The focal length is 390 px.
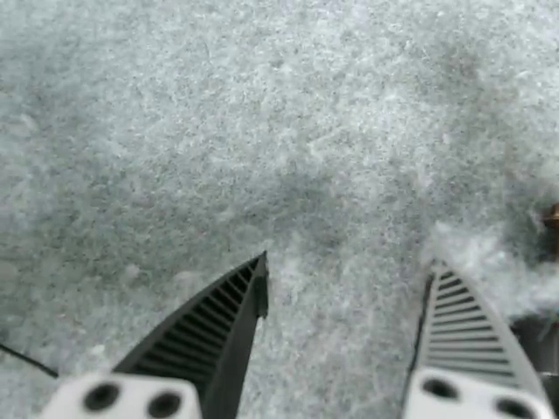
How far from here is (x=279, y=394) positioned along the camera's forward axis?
0.509 ft

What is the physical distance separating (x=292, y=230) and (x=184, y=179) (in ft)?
0.17

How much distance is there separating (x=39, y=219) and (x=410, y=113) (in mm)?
174

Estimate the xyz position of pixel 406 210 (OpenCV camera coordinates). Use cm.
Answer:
(5.8, 0.1, 17.9)

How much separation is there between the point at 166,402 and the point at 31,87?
0.17m

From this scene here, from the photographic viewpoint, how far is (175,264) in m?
0.17

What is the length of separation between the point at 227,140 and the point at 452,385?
142 millimetres

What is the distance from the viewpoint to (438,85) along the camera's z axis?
19.8 cm

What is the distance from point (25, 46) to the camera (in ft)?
0.61

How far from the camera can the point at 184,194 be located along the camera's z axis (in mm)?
174

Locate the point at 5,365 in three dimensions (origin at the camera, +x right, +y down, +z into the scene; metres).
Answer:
(-0.106, 0.061, 0.151)

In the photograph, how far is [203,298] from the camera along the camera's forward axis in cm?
10.8

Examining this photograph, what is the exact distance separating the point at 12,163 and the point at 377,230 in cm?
16.3

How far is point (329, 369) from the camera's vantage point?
0.521 feet

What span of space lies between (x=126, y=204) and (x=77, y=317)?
0.161ft

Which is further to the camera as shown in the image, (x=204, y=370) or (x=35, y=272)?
(x=35, y=272)

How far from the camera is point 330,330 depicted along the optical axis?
163mm

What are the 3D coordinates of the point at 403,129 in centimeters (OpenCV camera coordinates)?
(5.9, -3.8, 19.0)

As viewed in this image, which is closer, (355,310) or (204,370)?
(204,370)

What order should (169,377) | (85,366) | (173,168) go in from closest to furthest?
1. (169,377)
2. (85,366)
3. (173,168)

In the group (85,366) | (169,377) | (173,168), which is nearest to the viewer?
(169,377)

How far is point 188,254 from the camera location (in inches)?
6.56

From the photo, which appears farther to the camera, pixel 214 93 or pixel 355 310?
pixel 214 93
